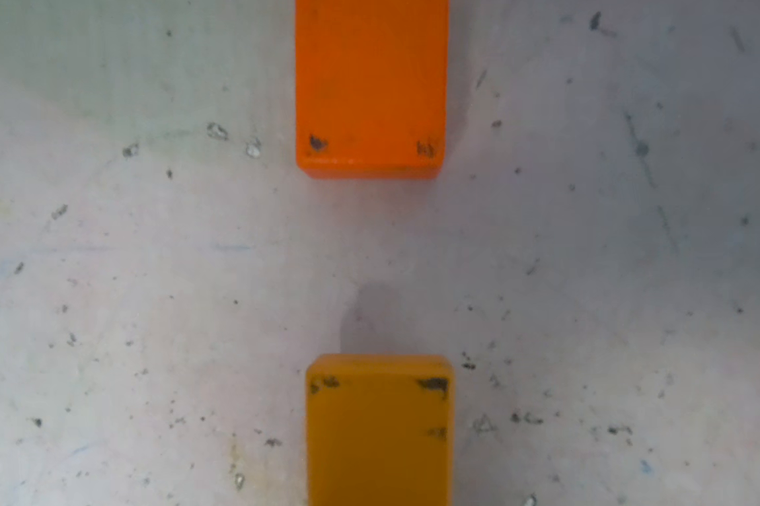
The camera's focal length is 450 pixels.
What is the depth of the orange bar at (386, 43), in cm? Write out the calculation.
True size ≈ 2.8 cm
Opposite edges: (296, 43), (447, 43)
Size in the image = 447 − 296 = 151 px
Depth = focal length × true size / size in the image = 450 × 2.8 / 151 = 8.3 cm
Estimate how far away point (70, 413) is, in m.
0.11
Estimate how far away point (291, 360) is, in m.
0.11
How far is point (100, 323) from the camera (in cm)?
11.1
